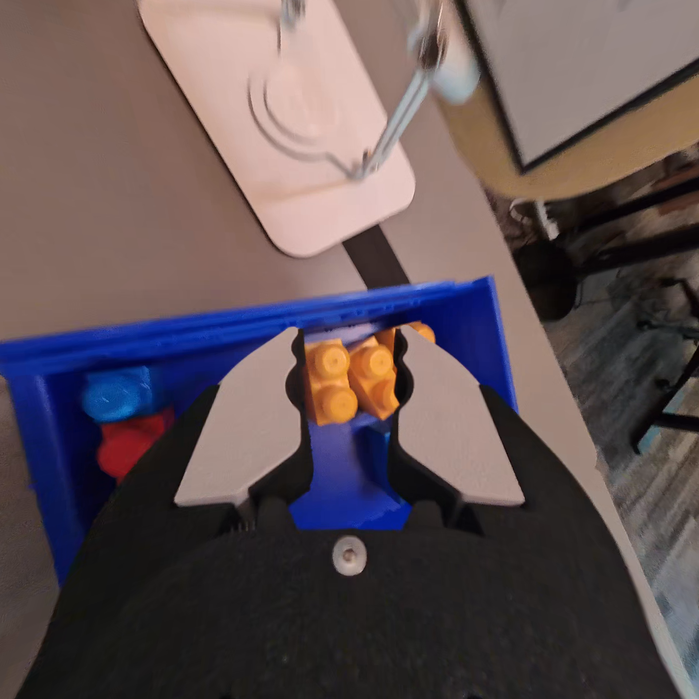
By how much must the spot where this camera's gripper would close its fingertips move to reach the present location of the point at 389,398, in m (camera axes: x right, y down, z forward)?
(0.030, 0.046, 0.081)

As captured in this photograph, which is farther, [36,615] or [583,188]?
[36,615]

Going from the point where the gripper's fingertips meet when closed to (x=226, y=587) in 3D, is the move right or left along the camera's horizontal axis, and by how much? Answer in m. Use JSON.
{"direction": "left", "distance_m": 0.019}

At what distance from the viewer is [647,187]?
68.54 inches

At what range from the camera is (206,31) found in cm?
23.5

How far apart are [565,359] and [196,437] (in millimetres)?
1751

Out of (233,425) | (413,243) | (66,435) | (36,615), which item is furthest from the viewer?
(413,243)

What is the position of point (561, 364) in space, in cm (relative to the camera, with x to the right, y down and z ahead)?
(102.7, 7.3, 142.3)

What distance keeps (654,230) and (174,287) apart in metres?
2.584

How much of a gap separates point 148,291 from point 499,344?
26.4 centimetres

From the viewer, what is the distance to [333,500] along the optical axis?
26.7 centimetres

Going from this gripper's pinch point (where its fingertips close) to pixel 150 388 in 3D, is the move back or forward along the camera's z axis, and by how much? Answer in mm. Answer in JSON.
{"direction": "forward", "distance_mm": 41}

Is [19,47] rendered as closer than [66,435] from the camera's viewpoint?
No

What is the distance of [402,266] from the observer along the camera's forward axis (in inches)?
11.91

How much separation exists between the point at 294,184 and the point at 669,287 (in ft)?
8.385

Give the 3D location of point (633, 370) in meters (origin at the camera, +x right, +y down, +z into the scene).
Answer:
(1.591, 0.115, 1.644)

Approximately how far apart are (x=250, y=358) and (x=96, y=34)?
294mm

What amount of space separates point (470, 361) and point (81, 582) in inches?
9.59

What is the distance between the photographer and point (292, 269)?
0.857ft

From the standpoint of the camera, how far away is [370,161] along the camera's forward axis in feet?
0.818

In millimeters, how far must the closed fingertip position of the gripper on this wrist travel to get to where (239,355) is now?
134

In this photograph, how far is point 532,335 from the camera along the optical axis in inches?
14.52

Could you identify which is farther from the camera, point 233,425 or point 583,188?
point 583,188

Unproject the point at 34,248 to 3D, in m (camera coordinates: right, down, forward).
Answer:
(-0.212, -0.068, 0.197)

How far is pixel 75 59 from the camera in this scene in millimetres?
207

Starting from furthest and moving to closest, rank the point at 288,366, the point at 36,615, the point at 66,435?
the point at 36,615
the point at 66,435
the point at 288,366

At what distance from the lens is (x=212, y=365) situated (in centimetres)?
23.4
